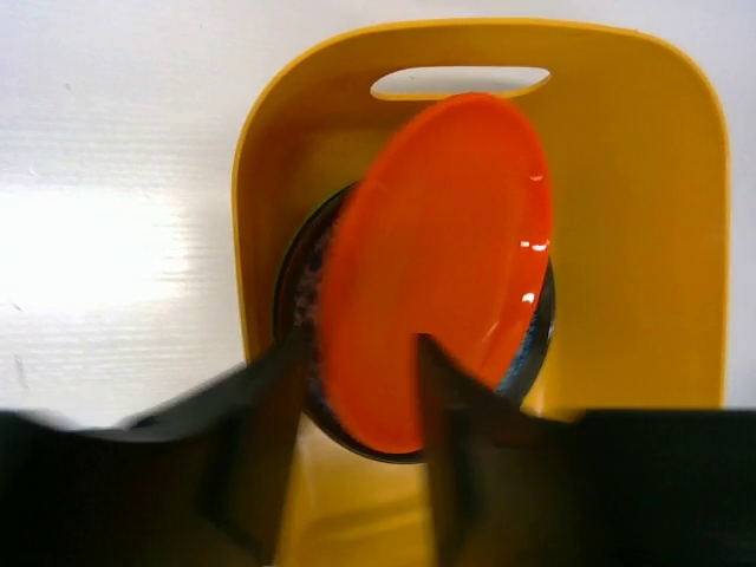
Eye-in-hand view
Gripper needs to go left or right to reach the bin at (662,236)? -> right
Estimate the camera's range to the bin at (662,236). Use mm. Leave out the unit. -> 227
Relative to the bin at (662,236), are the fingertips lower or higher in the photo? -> lower
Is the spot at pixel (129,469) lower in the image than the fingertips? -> yes
